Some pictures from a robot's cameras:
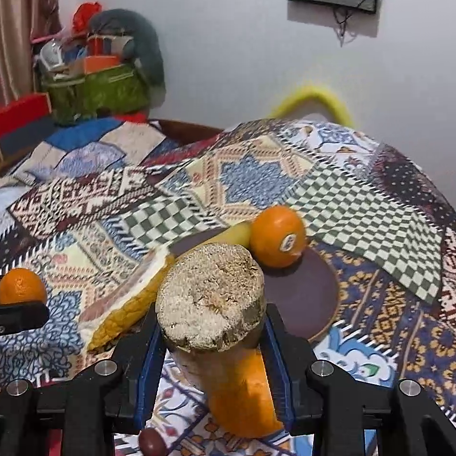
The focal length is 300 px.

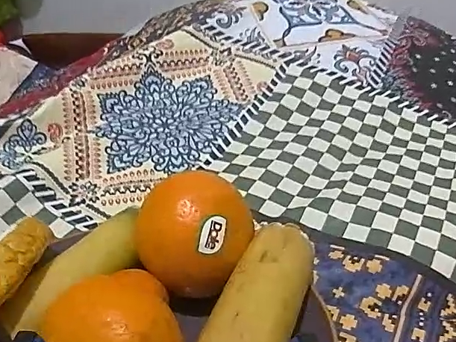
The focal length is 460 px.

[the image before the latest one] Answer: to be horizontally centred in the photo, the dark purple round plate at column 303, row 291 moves left.
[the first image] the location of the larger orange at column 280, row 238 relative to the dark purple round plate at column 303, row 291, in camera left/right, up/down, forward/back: 2 cm left, 5 cm up and 1 cm forward
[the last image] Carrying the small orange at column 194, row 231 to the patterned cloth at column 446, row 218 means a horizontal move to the right in the frame.
